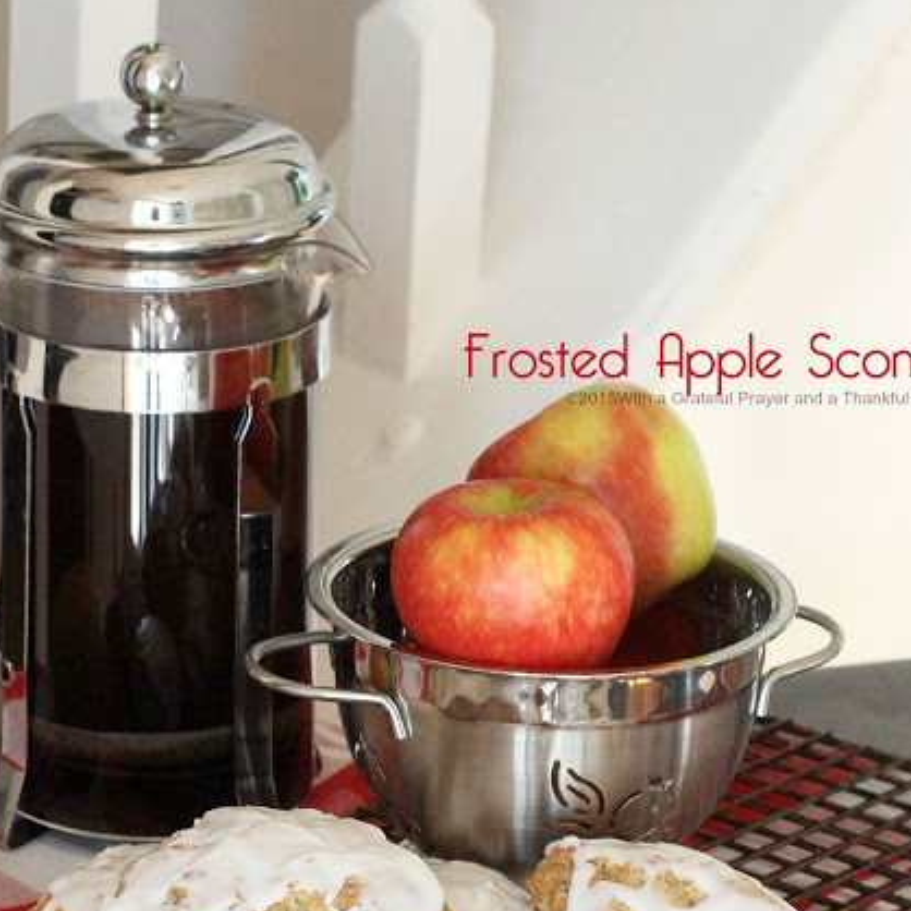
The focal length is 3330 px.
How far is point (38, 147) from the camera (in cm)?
97.3
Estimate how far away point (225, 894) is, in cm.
86.9
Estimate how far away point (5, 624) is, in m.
1.039
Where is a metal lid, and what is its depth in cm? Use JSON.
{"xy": [147, 179], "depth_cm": 95.7}
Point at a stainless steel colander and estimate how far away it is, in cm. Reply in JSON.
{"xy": [550, 722], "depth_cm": 94.2}
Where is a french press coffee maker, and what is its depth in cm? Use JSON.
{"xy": [120, 452], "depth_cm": 99.1}
